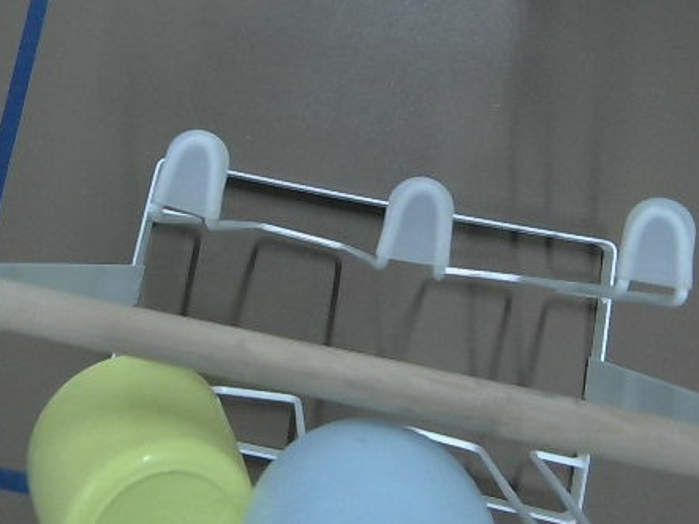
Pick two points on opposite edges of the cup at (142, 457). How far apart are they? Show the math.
Actual size ≈ 6.6 cm
Edge pixels: (29, 457), (241, 457)
Apparent size = 241 - 29 = 212 px
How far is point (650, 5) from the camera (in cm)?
37.9
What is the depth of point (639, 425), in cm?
18.6
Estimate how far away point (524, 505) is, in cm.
34.5
